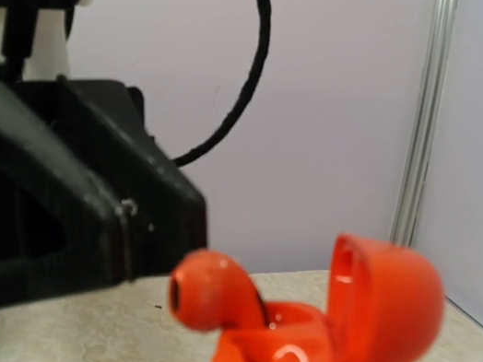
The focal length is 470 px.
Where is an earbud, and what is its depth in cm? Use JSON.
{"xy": [213, 294], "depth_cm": 8.3}
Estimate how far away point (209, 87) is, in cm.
73.7
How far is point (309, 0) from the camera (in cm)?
75.9
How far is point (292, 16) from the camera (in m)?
0.755
